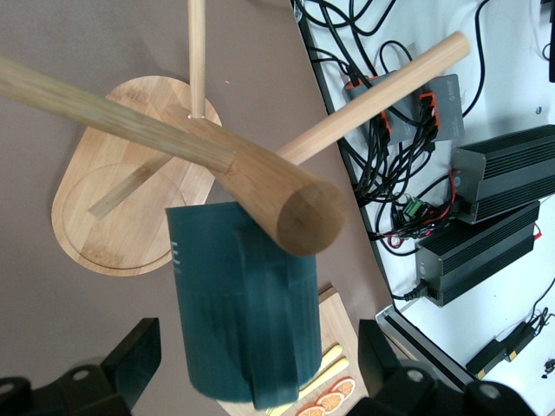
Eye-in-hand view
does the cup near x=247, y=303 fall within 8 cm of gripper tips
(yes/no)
yes

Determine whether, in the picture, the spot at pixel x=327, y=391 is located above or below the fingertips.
below

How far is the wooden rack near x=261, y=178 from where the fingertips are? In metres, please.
approx. 0.091 m

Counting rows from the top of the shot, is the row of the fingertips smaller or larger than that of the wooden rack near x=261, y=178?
larger

